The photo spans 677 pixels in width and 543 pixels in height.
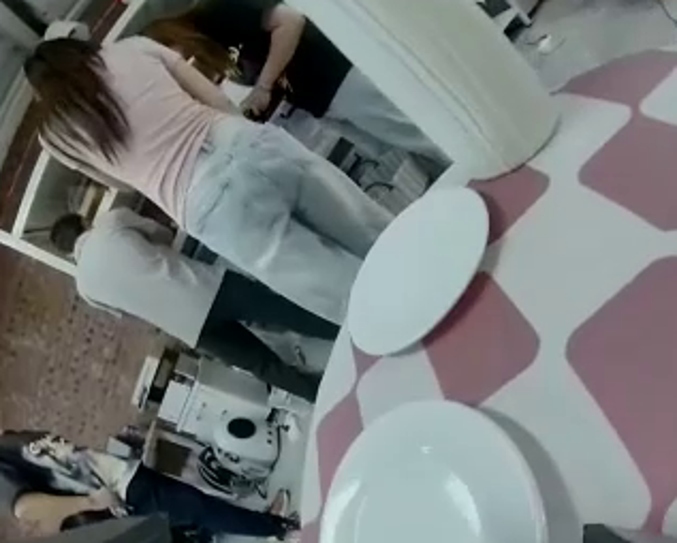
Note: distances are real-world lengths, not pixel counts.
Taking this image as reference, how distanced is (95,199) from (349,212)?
1.44 m

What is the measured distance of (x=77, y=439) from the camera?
206.6 centimetres

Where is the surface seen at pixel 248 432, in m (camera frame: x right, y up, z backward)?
(-0.554, -0.923, -1.726)

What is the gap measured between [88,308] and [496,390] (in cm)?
265.5

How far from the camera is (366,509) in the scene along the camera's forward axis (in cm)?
15.8

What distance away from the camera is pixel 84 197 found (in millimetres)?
1523

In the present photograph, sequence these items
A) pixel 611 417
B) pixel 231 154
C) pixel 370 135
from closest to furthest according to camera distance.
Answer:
pixel 611 417 → pixel 231 154 → pixel 370 135

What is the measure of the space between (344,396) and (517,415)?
0.525ft

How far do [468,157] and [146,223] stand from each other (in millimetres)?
1414

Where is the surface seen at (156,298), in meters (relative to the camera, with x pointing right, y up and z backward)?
(-0.701, -0.073, -1.195)

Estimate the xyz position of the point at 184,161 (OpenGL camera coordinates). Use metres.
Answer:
(-0.351, 0.266, -0.746)

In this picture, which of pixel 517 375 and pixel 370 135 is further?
pixel 370 135

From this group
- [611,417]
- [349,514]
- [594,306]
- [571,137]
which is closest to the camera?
[611,417]

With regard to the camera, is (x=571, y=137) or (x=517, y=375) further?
(x=571, y=137)

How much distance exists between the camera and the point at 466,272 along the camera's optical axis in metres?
0.21

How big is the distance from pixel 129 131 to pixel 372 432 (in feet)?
2.85

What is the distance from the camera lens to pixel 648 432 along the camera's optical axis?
7.7 centimetres

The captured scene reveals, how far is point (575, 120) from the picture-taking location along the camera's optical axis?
0.20 metres

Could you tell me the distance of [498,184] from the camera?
232mm

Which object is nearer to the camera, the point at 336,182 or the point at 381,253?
the point at 381,253

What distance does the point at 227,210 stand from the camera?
30.08 inches

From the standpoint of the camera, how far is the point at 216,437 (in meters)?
1.67

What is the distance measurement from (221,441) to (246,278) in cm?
99.7
